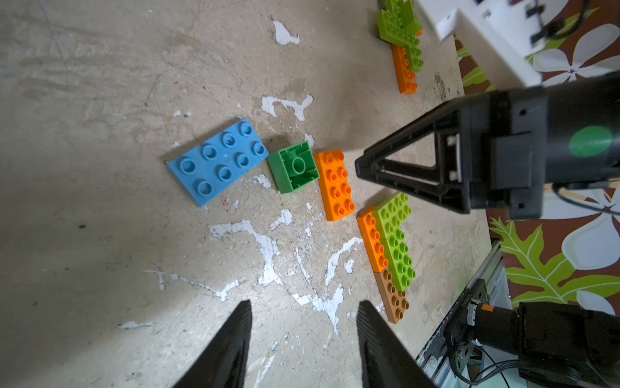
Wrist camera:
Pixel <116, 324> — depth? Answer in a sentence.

Pixel <116, 324> sits about 11.6 centimeters away.

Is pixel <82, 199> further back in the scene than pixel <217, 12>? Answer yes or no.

No.

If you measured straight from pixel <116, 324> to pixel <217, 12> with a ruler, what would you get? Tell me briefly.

Best guess: 20.6 centimeters.

